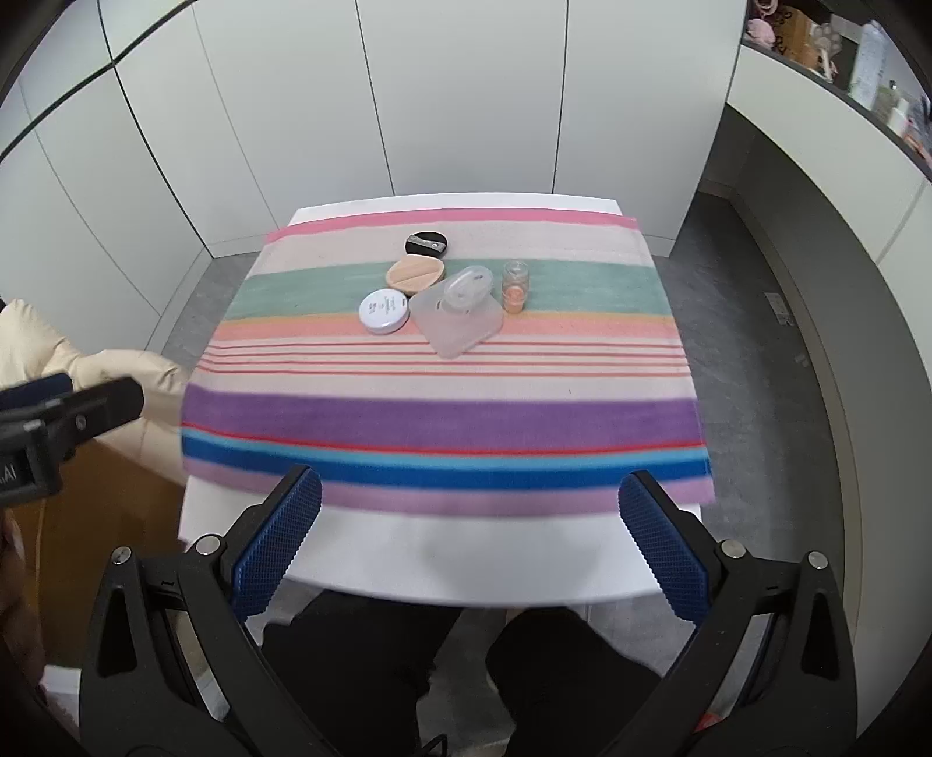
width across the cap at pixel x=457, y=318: 8.3 centimetres
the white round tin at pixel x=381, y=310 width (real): 5.6 centimetres
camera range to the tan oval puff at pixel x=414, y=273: 40.7 centimetres
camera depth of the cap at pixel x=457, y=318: 36.0 centimetres
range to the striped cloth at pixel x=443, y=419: 33.3 centimetres
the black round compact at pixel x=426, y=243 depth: 43.3 centimetres
